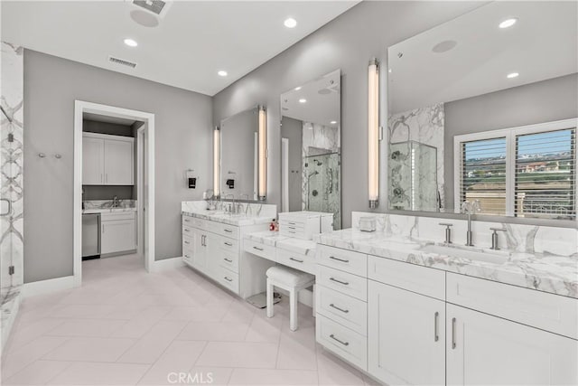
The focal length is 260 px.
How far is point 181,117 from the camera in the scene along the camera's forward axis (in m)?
4.32

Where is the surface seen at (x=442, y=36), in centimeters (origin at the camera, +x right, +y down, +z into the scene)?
(107, -109, 185)

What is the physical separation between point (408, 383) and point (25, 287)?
4117 millimetres

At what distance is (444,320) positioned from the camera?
1329 mm

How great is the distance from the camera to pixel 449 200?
183 cm

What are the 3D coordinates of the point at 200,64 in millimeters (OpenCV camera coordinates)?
(-1188, -1713, 3535)

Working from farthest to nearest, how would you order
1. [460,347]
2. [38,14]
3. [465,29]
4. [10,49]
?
[10,49] > [38,14] > [465,29] > [460,347]

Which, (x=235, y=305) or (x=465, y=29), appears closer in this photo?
(x=465, y=29)

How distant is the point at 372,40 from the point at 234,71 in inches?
83.7

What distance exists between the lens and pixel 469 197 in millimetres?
1748

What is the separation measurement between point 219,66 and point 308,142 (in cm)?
179

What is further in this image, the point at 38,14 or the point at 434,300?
the point at 38,14

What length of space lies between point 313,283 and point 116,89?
12.4 feet

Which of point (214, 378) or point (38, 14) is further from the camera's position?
point (38, 14)

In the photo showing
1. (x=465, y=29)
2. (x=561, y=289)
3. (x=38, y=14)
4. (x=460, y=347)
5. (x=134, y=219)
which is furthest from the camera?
(x=134, y=219)

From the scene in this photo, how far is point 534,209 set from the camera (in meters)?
1.51

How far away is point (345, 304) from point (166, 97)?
4036 mm

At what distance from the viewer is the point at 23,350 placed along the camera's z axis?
6.81ft

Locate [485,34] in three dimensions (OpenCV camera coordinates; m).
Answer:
(1.23, -0.99, 1.66)

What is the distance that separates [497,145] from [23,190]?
15.4 feet

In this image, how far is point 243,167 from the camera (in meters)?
3.81

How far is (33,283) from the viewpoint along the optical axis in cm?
318

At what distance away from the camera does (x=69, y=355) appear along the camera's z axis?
200cm
